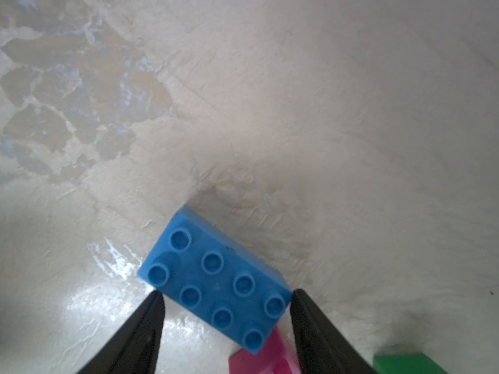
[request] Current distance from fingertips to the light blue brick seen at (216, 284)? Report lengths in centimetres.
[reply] Estimated at 1.3 centimetres.
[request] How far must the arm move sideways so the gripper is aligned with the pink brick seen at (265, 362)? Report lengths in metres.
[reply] Something like 0.017 metres right.
